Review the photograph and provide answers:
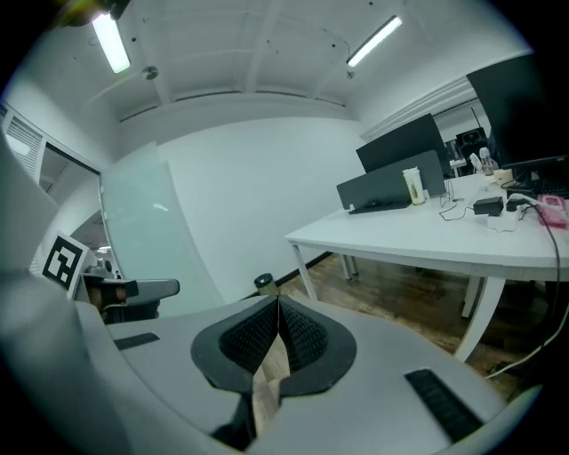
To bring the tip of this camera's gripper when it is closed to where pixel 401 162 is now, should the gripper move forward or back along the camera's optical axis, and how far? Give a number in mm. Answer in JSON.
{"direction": "forward", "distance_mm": 483}

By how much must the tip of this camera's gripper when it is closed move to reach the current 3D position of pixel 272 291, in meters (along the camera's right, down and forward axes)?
(-0.107, 0.707, 1.443)

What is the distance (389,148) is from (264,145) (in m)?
1.660

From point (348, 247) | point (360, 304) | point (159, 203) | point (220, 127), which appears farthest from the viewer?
point (220, 127)

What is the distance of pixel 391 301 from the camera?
2.740 feet

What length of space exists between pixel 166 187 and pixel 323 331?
1912 millimetres

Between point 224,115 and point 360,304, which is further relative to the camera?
point 224,115

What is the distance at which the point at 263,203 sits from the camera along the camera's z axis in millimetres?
1785

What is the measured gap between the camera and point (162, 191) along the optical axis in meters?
1.250

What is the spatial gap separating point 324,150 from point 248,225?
75.32 inches

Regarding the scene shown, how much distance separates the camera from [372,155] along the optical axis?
835 millimetres

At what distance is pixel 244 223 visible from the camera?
5.535 feet

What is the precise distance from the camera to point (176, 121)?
1.359 meters

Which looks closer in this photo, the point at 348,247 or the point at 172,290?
the point at 172,290

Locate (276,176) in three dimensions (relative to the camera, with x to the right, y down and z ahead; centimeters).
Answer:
(-8.4, -75.2, 186.4)

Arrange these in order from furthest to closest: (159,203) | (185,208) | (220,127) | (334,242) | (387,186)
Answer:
(220,127), (185,208), (159,203), (387,186), (334,242)

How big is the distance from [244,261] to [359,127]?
13.603ft

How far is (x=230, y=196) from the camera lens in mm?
1639

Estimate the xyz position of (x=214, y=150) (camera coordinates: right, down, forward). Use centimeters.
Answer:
(-91.3, -106.2, 157.5)

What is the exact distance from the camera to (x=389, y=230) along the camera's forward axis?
0.451m

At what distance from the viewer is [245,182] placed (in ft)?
5.617

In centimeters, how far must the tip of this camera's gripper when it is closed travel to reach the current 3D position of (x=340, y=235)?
62.3

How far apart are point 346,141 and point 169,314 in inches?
162.42

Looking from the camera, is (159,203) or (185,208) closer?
(159,203)

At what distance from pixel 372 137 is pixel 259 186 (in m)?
3.225

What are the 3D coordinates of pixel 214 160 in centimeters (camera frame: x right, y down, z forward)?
(-89.3, -90.9, 157.5)

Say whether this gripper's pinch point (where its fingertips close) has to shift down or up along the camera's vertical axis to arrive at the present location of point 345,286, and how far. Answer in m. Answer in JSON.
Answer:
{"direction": "down", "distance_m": 0.564}
